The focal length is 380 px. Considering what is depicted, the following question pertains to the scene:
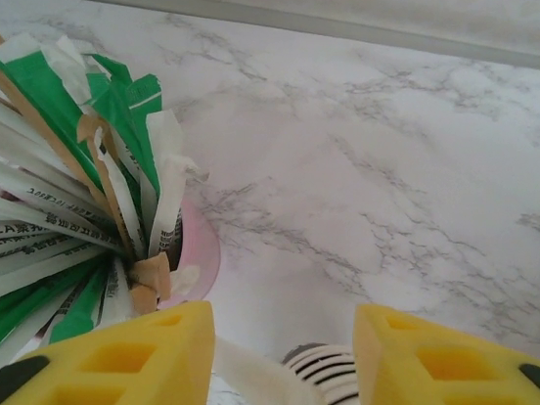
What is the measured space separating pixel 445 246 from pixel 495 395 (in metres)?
0.327

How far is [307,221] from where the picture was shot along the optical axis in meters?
0.358

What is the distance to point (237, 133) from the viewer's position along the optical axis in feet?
1.227

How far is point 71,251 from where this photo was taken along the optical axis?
0.727 ft

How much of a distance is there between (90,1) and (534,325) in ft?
1.777

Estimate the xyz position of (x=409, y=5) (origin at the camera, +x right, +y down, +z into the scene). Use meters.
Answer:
(0.140, -0.198, 0.378)

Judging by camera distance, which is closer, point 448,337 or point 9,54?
point 448,337

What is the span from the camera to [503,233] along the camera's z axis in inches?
14.13

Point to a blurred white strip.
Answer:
(264, 371)

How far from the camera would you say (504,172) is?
37.2 cm

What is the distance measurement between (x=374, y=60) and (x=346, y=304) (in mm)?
249

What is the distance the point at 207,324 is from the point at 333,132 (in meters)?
0.312

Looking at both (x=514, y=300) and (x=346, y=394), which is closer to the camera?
(x=346, y=394)

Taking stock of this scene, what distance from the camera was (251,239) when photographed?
35.3cm

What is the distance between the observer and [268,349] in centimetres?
33.3

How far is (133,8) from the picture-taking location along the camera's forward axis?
0.401 meters

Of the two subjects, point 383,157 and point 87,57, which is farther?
point 383,157

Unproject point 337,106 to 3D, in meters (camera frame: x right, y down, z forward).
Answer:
(0.067, -0.097, 0.383)
